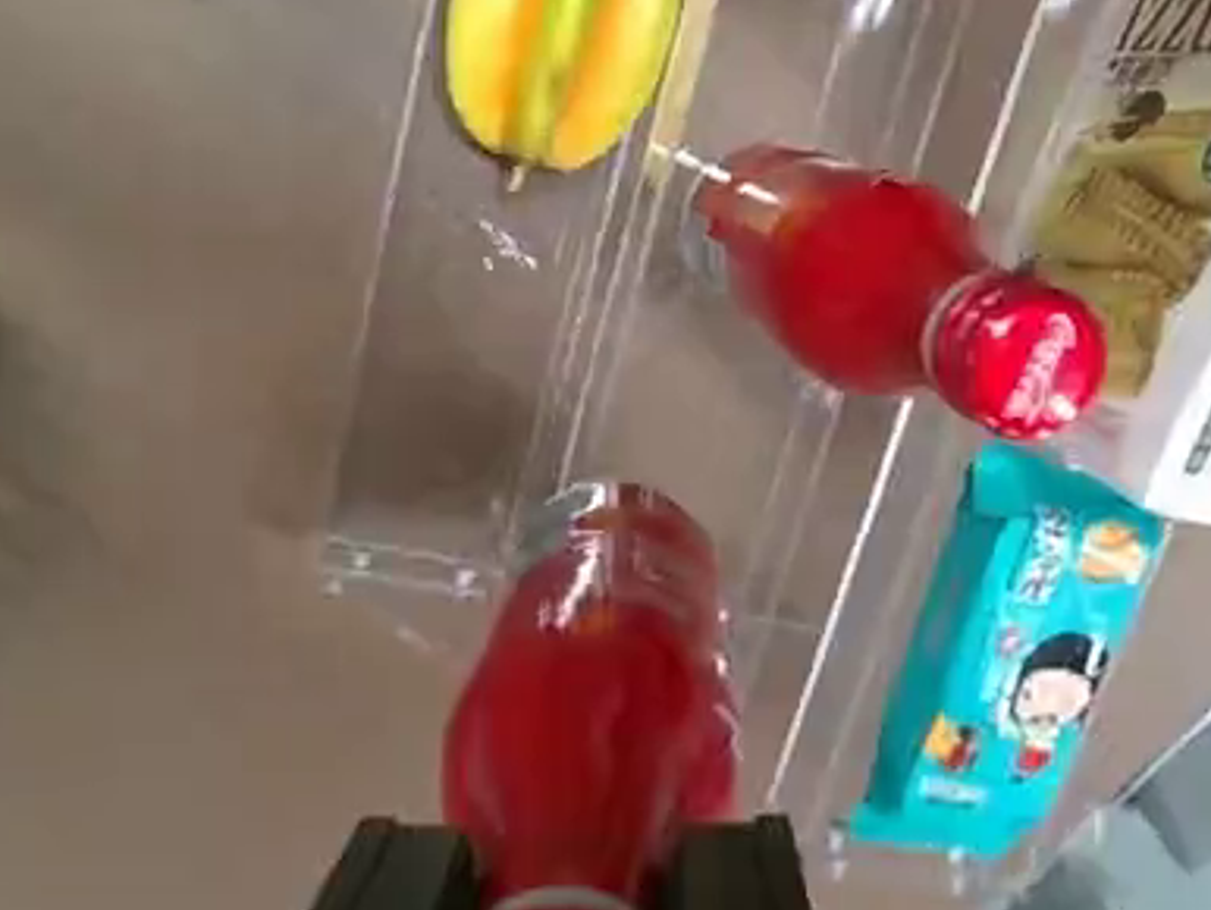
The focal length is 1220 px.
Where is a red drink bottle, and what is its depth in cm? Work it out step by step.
Pixel: (854, 262)
Edges: (868, 389), (928, 188)
Size in pixels = sqrt((928 - 868)^2 + (389 - 188)^2) = 210 px
True size ≈ 4.6 cm
Distance from the camera = focal length * true size / size in pixels = 1220 * 4.6 / 210 = 26.7 cm
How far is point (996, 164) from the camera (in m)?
0.310
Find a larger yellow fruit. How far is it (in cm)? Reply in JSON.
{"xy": [563, 4], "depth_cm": 36.1}
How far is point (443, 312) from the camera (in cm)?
45.0
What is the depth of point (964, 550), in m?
0.322
